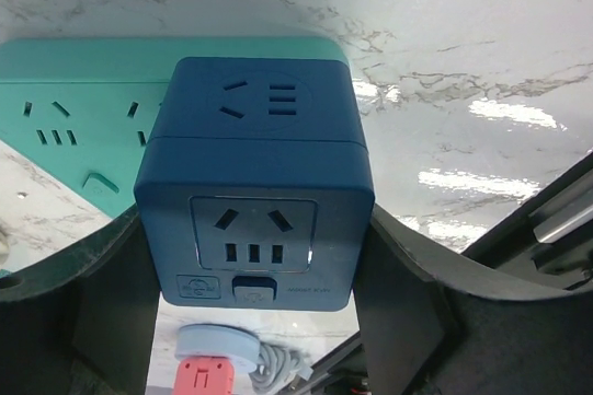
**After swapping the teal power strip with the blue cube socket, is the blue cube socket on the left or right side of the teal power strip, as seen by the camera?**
left

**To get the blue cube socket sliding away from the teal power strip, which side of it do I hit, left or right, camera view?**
left

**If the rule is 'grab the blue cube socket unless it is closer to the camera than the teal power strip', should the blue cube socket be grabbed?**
no

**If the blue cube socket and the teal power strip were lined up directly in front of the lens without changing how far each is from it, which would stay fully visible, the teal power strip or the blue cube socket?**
the blue cube socket

